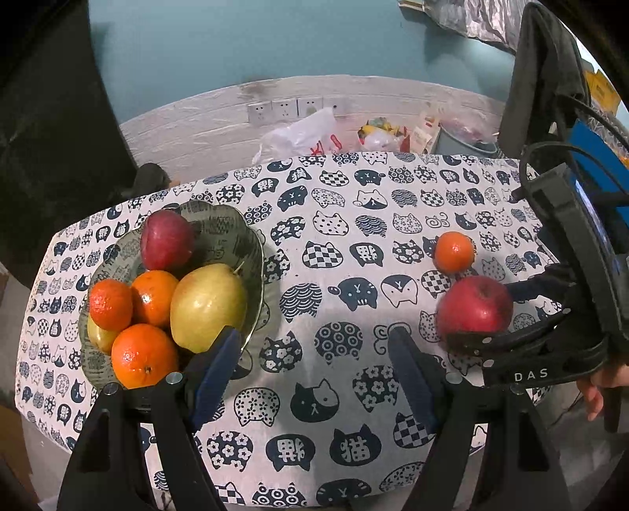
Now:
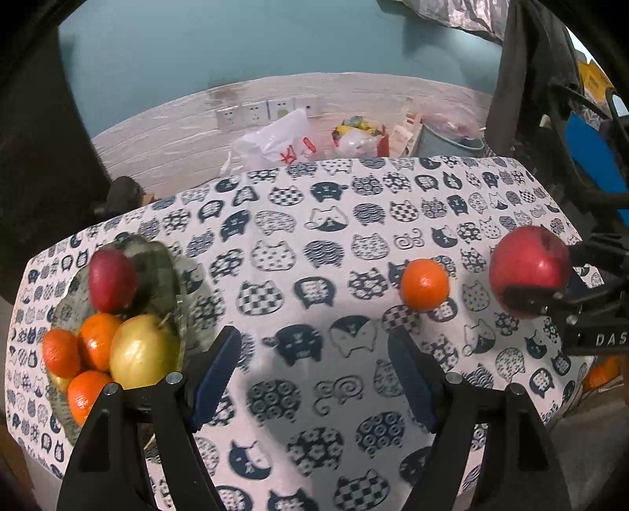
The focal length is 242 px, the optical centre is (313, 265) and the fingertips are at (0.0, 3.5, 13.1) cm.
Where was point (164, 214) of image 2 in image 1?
[217, 187]
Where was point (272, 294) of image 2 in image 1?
[333, 252]
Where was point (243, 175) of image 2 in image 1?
[294, 158]
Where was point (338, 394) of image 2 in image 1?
[392, 337]
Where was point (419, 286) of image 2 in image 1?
[451, 252]
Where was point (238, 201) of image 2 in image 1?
[294, 179]
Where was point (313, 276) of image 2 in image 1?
[364, 242]
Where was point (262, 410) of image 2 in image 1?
[330, 349]
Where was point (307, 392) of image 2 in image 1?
[367, 334]
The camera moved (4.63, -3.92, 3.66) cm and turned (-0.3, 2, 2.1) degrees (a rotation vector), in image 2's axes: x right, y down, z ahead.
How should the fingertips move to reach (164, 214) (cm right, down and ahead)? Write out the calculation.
Match in image 1: (217, 187)
Lens distortion: too large to triangulate
Estimated depth ≈ 27.4 cm
Right of the camera ≈ -19.8 cm
Down from the camera ≈ -6.9 cm
From the fingertips = (right, down, depth) − fingertips = (-19.8, -6.9, 27.4) − (0.0, 3.5, 13.1) = (-19.8, -10.4, 14.3) cm
Between the fingers? no
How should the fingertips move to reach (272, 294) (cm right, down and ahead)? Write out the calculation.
Match in image 1: (333, 252)
Lens distortion: small
Corrected for the turn = (333, 252) rotated by (0.3, -2, -2.1) degrees = (324, 250)
Shift in x = 324 − 272 = 52 px
Pixels from centre = 324 − 313 = 11 px
Depth = (focal length × move right − pixels from centre × move ahead) ÷ shift = (242 × 4.63 − 11 × 3.66) ÷ 52 = (1120.46 − 40.26) ÷ 52 = 1080.2 ÷ 52 = 20.8 cm
Right of the camera = (x − centre x) × depth ÷ focal length = (272 − 313) × 20.8 ÷ 242 = -3.5 cm
Down from the camera = (y − centre y) × depth ÷ focal length = (294 − 265) × 20.8 ÷ 242 = 2.5 cm
From the fingertips = (right, down, depth) − fingertips = (-3.5, 2.5, 20.8) − (0.0, 3.5, 13.1) = (-3.5, -1.0, 7.7) cm
Between the fingers? no
